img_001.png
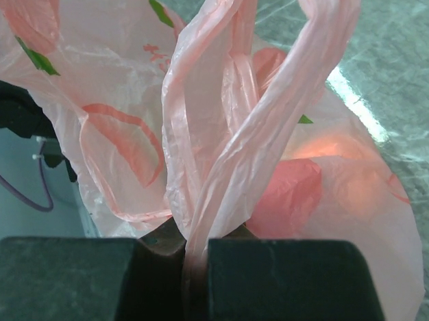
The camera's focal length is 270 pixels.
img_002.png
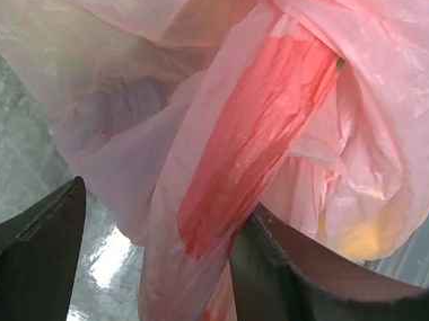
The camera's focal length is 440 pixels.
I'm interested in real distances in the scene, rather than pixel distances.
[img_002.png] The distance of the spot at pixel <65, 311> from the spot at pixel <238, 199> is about 5.8 cm.
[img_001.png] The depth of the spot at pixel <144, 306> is 3.8 cm.
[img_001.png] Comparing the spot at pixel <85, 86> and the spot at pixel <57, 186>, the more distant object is the spot at pixel <57, 186>.
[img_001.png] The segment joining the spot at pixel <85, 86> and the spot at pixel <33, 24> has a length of 4.2 cm.
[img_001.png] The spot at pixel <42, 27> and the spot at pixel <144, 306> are 17.8 cm apart.
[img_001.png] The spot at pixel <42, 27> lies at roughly 15.6 cm from the camera.
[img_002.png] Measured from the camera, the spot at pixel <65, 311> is 12.3 cm away.
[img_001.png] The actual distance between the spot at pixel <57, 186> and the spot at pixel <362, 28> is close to 49.7 cm.
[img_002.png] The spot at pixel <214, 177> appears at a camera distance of 12.3 cm.
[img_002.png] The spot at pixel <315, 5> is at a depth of 12.5 cm.
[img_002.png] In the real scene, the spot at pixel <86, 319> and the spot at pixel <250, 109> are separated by 20.4 cm, point to point.
